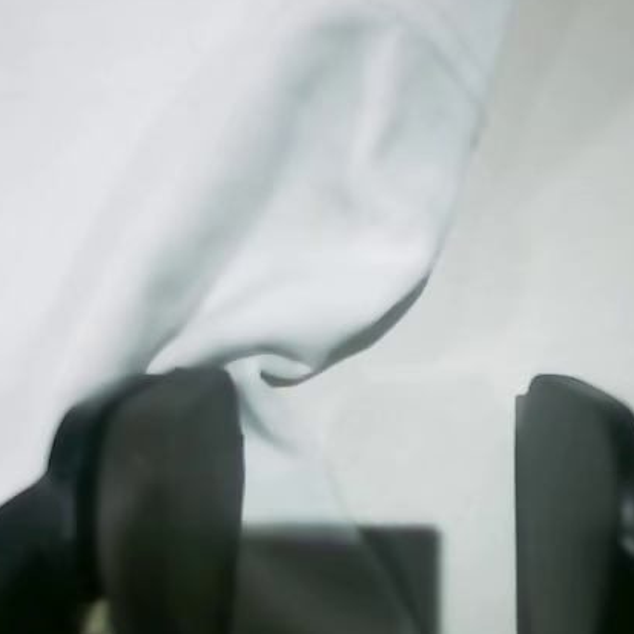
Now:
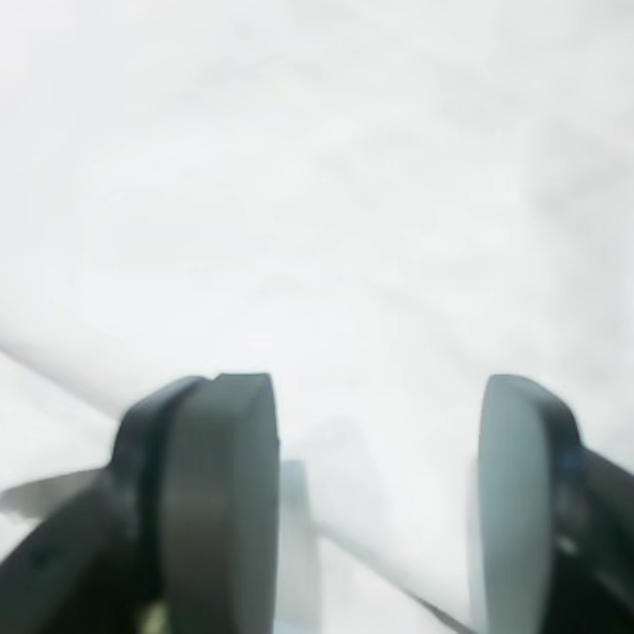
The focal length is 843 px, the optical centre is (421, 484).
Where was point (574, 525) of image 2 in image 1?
on the gripper
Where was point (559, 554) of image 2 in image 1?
on the gripper
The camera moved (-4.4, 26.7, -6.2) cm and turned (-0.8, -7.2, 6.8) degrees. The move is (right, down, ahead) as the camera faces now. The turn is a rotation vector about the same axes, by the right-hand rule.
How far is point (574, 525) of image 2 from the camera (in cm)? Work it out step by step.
In image 1: it moves with the camera, so can't triangulate
Depth by eye ≈ 8.4 cm
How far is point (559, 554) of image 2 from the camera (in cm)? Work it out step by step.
In image 1: it moves with the camera, so can't triangulate
Depth by eye ≈ 8.3 cm
